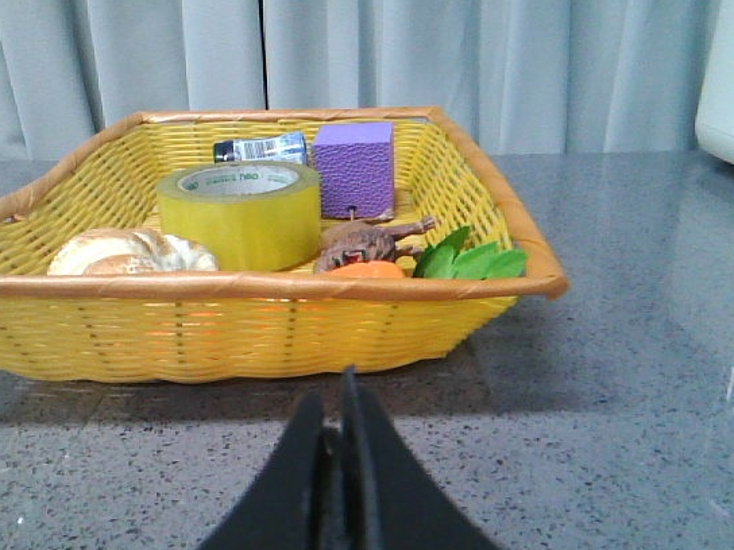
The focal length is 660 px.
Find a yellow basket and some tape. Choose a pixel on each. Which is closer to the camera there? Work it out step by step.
Yellow basket: at (223, 324), depth ≈ 26.8 cm
Tape: at (238, 213), depth ≈ 40.5 cm
Compare the depths: 26.8 < 40.5
Answer: yellow basket
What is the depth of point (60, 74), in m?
0.741
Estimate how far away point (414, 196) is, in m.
0.548
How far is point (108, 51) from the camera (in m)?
0.732
